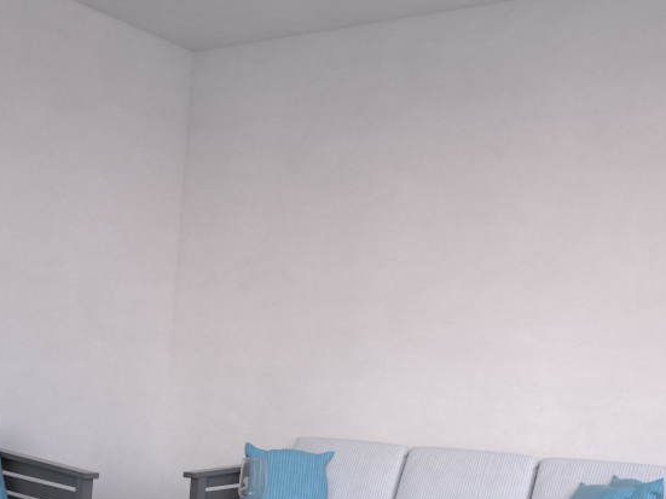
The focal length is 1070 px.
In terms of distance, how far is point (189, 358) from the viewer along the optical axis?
6.07m

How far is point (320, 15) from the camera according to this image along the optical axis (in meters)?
5.60

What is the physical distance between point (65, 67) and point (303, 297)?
1.67 meters

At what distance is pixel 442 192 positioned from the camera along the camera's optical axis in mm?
5227

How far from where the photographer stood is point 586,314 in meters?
4.67

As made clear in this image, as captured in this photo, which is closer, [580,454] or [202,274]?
[580,454]

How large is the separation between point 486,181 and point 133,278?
206 cm

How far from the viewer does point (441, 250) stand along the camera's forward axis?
5184 mm

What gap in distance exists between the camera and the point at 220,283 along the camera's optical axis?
6.02 metres

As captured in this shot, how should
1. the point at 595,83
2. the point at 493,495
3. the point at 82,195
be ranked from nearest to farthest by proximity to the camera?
the point at 493,495 < the point at 595,83 < the point at 82,195

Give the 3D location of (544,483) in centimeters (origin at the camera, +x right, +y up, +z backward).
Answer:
(89, -99, -442)

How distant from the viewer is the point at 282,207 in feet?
19.1

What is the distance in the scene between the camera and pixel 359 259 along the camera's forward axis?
5471 mm

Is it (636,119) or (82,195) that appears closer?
(636,119)

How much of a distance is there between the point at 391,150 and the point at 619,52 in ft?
4.13

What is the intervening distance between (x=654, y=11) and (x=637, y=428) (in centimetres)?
184

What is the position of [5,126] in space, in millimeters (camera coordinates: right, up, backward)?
(-1552, 580, -5371)

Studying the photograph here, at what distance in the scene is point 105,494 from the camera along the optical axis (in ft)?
18.9

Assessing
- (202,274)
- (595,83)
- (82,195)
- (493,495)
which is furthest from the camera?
(202,274)

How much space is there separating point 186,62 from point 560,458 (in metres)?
3.26

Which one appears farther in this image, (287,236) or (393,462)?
(287,236)

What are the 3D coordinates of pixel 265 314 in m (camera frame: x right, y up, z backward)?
(-0.36, -0.35, -5.79)

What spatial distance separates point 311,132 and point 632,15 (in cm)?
182
